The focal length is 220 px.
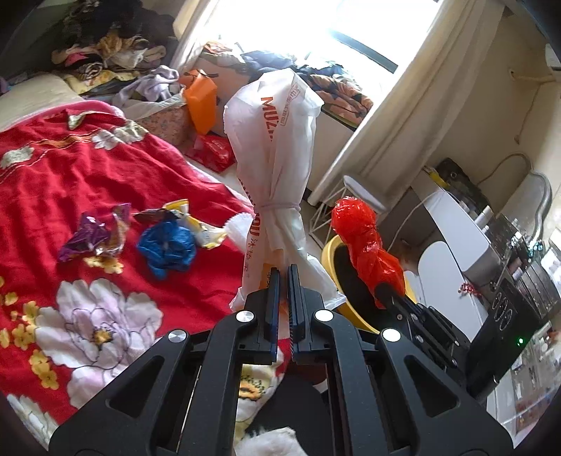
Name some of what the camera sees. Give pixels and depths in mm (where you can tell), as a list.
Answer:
- purple foil wrapper (93, 237)
- yellow-white wrapper (200, 228): 266 mm
- orange bag (200, 101): 1172 mm
- bin (329, 249): 393 mm
- knotted white plastic bag (277, 151): 110 mm
- red floral blanket (88, 182)

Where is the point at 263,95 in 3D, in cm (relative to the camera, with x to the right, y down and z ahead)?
(-1.0, -7.4, 10.9)

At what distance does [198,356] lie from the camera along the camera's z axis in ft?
0.208

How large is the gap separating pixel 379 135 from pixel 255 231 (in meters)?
1.296

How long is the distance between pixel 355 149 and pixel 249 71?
0.955 meters

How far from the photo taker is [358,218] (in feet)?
0.742

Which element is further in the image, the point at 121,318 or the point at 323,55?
the point at 323,55

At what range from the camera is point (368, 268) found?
202 mm

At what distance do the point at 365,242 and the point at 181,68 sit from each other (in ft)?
6.013

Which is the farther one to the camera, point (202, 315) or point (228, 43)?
point (228, 43)

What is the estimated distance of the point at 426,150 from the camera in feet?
3.588

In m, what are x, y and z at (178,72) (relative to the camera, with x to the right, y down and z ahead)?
(-0.788, -1.167, 1.221)

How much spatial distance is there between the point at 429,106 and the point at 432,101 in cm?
4.4

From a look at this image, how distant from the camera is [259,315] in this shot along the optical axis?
8.3 centimetres

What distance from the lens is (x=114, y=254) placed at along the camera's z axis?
0.619 feet

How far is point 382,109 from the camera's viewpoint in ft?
3.229

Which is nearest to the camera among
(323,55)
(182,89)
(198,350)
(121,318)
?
(198,350)

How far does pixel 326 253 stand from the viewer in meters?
0.383
